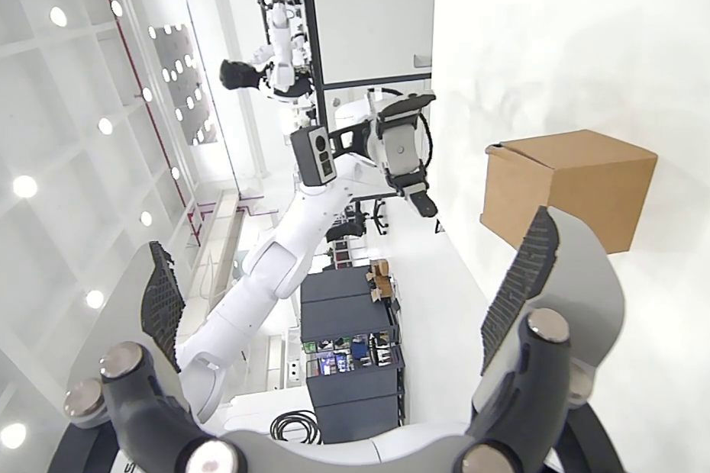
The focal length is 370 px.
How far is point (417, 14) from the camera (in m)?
0.841
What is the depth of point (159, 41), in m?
5.523
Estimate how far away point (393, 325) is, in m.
4.182
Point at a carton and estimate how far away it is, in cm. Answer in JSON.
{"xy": [572, 192], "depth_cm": 25.3}
